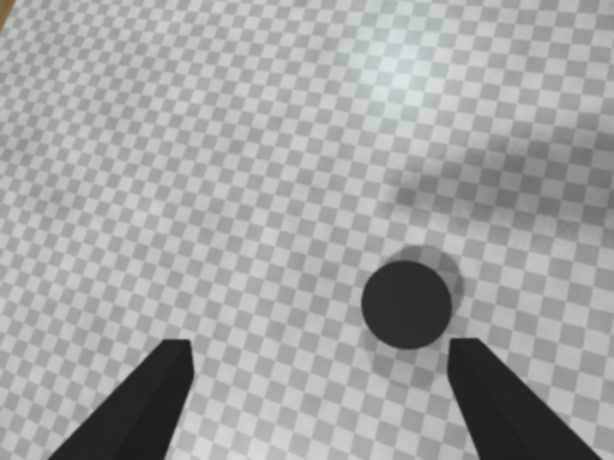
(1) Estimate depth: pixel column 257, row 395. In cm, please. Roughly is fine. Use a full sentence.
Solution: The distance from the camera to pixel column 257, row 395 is 26 centimetres.
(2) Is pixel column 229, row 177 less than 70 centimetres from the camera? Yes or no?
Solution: yes
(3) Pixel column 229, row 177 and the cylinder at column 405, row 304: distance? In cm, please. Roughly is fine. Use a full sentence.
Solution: Pixel column 229, row 177 and the cylinder at column 405, row 304 are 16 centimetres apart.
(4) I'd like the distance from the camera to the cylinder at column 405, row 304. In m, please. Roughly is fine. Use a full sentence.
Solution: The camera sees the cylinder at column 405, row 304 at a depth of 0.23 metres.
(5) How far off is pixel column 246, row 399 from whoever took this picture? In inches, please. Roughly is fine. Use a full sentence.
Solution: From where the picture was taken, pixel column 246, row 399 is about 10 inches away.
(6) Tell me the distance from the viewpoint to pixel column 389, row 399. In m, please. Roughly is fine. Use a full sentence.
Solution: Seen from the camera, pixel column 389, row 399 lies at a depth of 0.24 metres.
